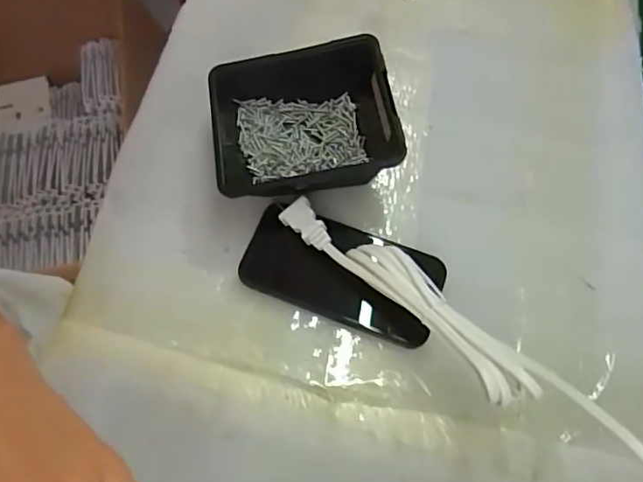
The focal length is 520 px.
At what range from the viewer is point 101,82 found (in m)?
1.192

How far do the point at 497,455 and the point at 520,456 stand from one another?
1.6cm

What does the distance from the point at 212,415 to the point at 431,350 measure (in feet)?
0.533

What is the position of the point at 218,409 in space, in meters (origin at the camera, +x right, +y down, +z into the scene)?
(-0.071, 0.116, 0.363)

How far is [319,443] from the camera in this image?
36.2 centimetres

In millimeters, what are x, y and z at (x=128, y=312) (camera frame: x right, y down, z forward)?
(-145, 53, 392)

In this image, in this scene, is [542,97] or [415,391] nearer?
[415,391]

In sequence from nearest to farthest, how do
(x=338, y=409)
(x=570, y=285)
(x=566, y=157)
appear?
(x=338, y=409) < (x=570, y=285) < (x=566, y=157)

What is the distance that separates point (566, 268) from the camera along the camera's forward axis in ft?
1.372

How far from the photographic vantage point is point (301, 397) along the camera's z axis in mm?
369

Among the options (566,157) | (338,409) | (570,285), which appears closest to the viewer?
(338,409)

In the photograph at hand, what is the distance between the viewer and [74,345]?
375 millimetres

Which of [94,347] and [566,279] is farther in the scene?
[566,279]

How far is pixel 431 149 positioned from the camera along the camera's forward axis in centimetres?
46.8

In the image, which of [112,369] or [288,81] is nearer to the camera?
[112,369]

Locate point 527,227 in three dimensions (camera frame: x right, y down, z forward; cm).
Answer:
(16.9, -1.1, 43.1)

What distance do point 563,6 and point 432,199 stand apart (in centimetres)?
27.3

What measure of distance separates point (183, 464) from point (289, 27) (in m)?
0.423

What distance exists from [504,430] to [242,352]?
0.189 metres

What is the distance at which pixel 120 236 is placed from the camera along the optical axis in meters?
0.422

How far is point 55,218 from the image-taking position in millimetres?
1019

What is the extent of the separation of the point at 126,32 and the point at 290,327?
1.038 meters

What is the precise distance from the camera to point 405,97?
482 millimetres
